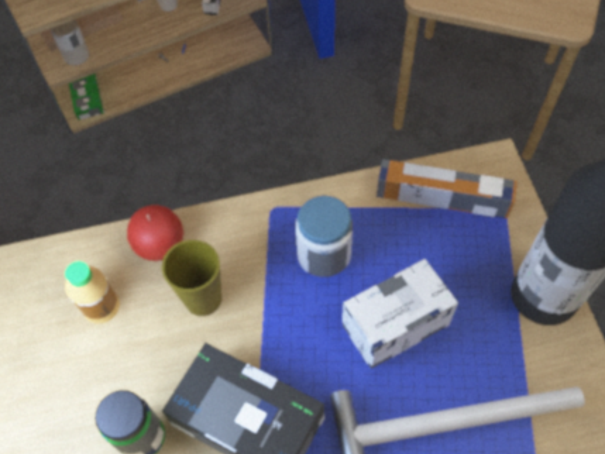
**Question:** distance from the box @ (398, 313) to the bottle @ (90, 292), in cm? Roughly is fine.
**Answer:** 38

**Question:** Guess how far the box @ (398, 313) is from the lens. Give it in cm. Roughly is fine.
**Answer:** 83

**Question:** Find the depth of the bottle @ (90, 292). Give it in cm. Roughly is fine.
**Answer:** 85

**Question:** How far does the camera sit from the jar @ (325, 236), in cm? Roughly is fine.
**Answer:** 85

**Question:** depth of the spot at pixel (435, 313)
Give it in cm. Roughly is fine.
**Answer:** 83

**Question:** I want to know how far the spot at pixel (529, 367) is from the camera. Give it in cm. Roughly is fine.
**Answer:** 87

